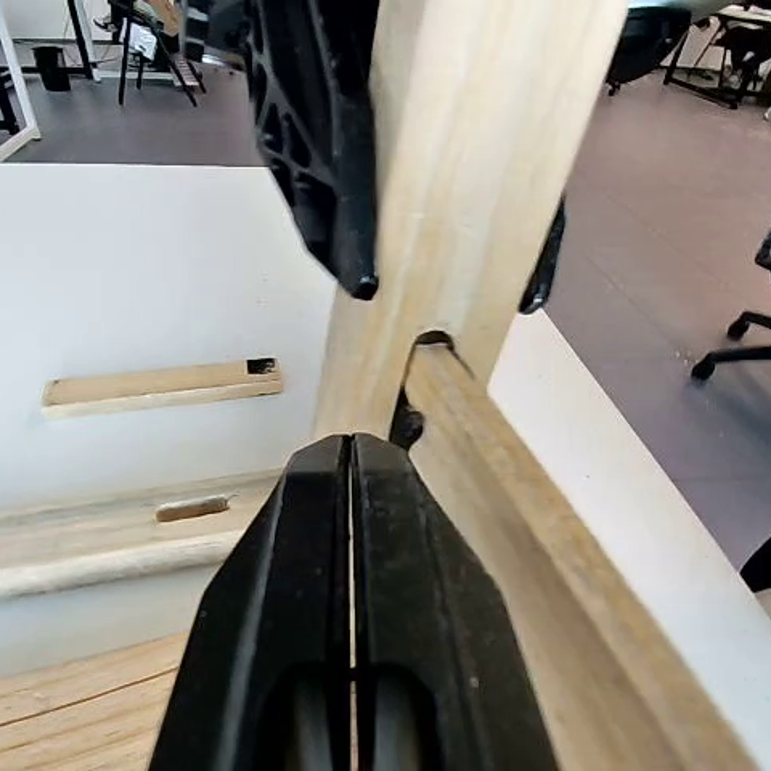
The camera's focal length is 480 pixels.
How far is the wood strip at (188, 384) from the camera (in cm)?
25.3
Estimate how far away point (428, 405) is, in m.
0.123
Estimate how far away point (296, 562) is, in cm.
6.0
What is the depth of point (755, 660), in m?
0.207
